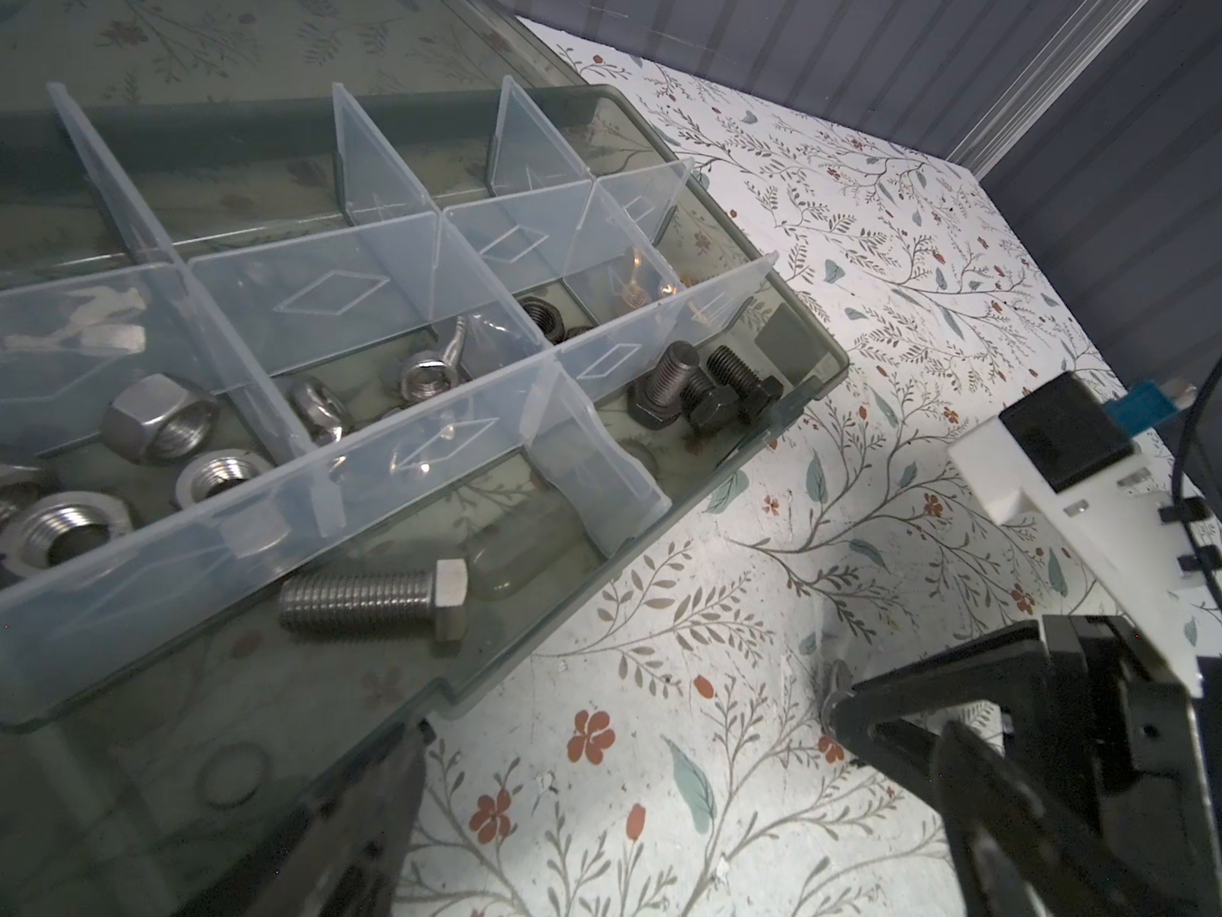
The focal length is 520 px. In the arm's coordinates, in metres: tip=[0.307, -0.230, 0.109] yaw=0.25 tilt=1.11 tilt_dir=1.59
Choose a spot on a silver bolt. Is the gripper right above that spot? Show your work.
Silver bolt: at (369, 603)
Going straight down, the gripper lands at: (556, 783)
Offset right in the picture ≈ -0.065 m
Offset up in the picture ≈ 0.039 m
Picture right, in the arm's axes = (cos(yaw), sin(yaw)) = (cos(0.25), sin(0.25)) = (0.969, 0.247)
Picture up, in the arm's axes = (-sin(yaw), cos(yaw)) = (-0.247, 0.969)
Move = offset right × picture right + offset up × picture up = -0.065 × (0.969, 0.247) + 0.039 × (-0.247, 0.969) = (-0.073, 0.022) m
Goal = tip + move = (0.307, -0.230) + (-0.073, 0.022) = (0.234, -0.208) m
Length of the move = √((-0.073)² + 0.022²) = 0.076 m
Lined up (within 0.02 m)? 0.076 ≥ 0.02, so no
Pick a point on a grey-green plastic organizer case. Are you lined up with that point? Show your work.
Grey-green plastic organizer case: at (323, 300)
Going straight down, the gripper lands at: (556, 783)
Offset right in the picture ≈ -0.103 m
Offset up in the picture ≈ 0.124 m
Picture right, in the arm's axes = (cos(yaw), sin(yaw)) = (cos(0.25), sin(0.25)) = (0.969, 0.247)
Picture up, in the arm's axes = (-sin(yaw), cos(yaw)) = (-0.247, 0.969)
Move = offset right × picture right + offset up × picture up = -0.103 × (0.969, 0.247) + 0.124 × (-0.247, 0.969) = (-0.130, 0.095) m
Goal = tip + move = (0.307, -0.230) + (-0.130, 0.095) = (0.177, -0.135) m
Length of the move = √((-0.130)² + 0.095²) = 0.161 m
Lined up (within 0.02 m)? 0.161 ≥ 0.02, so no
